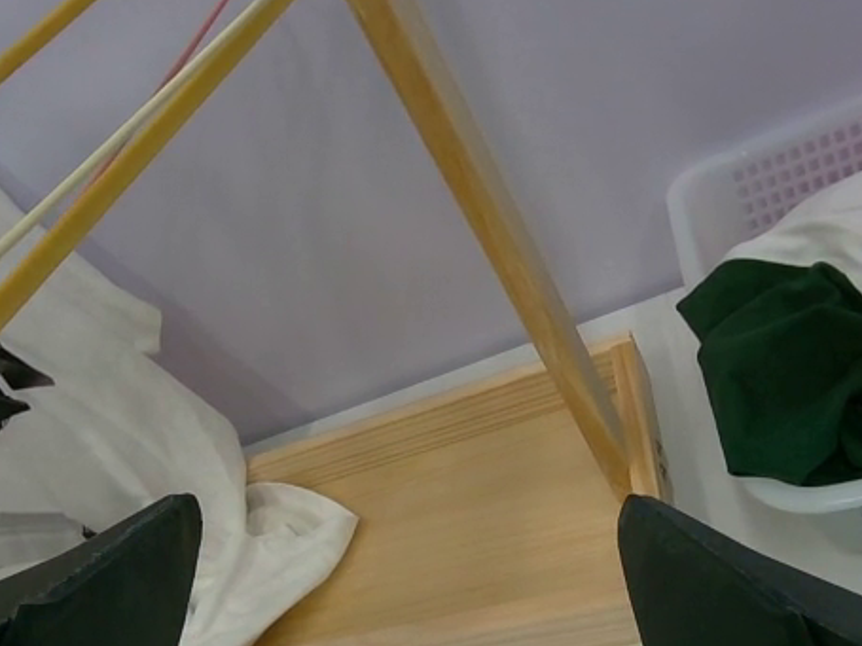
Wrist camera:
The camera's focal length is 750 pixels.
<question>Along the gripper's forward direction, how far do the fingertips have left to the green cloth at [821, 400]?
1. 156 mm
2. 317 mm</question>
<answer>1.</answer>
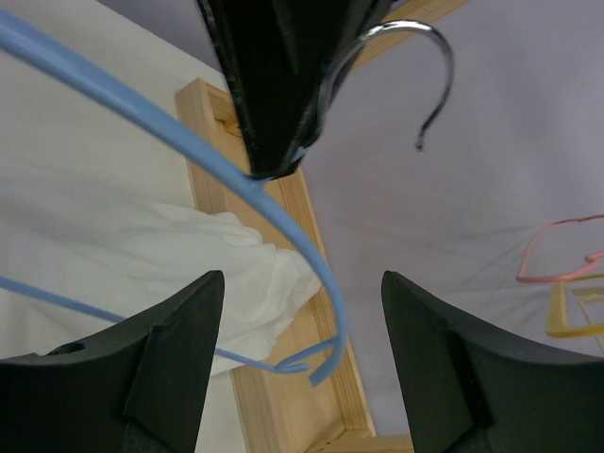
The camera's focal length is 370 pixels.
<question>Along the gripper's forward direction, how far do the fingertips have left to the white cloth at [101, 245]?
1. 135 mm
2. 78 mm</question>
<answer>1.</answer>
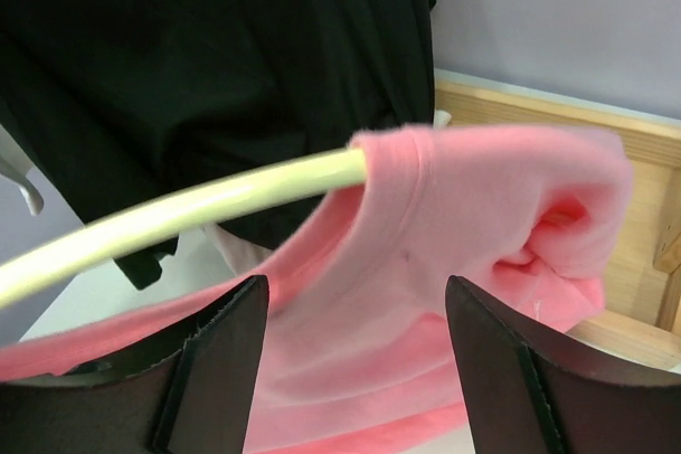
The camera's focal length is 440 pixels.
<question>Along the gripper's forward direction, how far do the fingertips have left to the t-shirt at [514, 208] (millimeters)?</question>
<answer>19 mm.</answer>
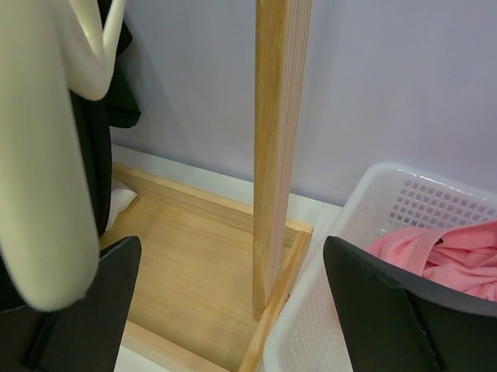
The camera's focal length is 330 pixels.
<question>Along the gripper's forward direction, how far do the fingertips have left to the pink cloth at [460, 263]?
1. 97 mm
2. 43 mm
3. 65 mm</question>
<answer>1.</answer>
